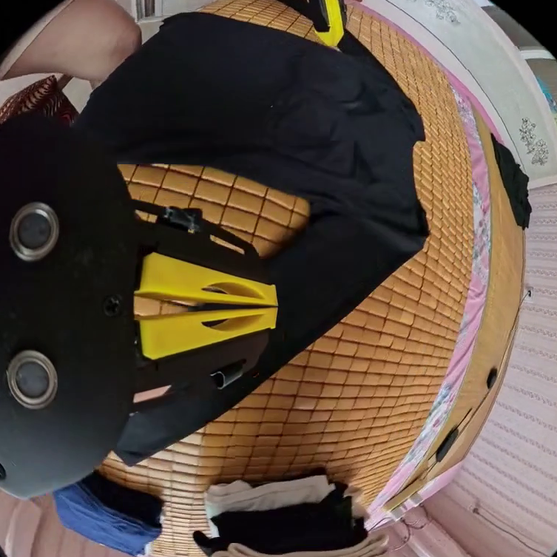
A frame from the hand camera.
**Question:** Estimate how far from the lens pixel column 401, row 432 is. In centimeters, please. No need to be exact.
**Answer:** 36

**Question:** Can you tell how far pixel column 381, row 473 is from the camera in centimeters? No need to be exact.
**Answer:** 35

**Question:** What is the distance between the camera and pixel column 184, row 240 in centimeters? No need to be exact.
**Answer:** 7

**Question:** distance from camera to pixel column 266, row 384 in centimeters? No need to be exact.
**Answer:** 26

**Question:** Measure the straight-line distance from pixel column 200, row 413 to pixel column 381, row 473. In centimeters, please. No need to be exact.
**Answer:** 53

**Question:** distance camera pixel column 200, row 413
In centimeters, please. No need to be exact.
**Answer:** 22

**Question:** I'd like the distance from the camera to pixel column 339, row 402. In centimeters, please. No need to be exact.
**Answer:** 30

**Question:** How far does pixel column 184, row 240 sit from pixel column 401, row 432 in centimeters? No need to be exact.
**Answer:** 59

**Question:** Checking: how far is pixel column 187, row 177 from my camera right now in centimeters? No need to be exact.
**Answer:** 23

